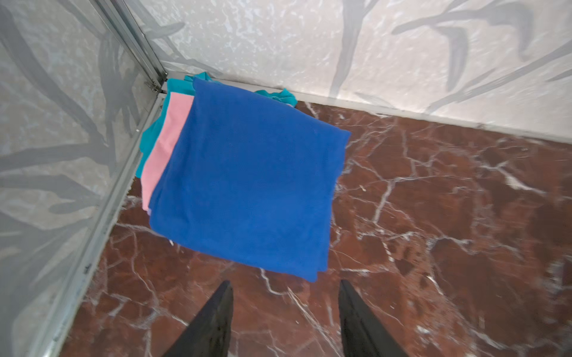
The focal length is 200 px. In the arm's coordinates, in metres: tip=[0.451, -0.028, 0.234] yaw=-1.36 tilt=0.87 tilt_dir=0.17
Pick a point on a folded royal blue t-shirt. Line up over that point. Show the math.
Folded royal blue t-shirt: pixel (247, 185)
Going straight down, the gripper lands at: (276, 277)
Offset right in the image ≈ -0.039 m
Offset up in the image ≈ 0.108 m
Image right, in the arm's axes = (cos(yaw), sin(yaw)) = (cos(-1.36), sin(-1.36)) = (0.209, -0.978)
Image up, in the arm's axes = (-sin(yaw), cos(yaw)) = (0.978, 0.209)
Move = offset right * image right + offset up * image up = -0.039 * (0.209, -0.978) + 0.108 * (0.978, 0.209) = (0.097, 0.061) m
New position = tip + move = (0.451, -0.028) + (0.097, 0.061) = (0.548, 0.033) m
Distance to move = sqrt(0.097^2 + 0.061^2) = 0.115 m
Already lined up (within 0.02 m)? 0.115 >= 0.02, so no
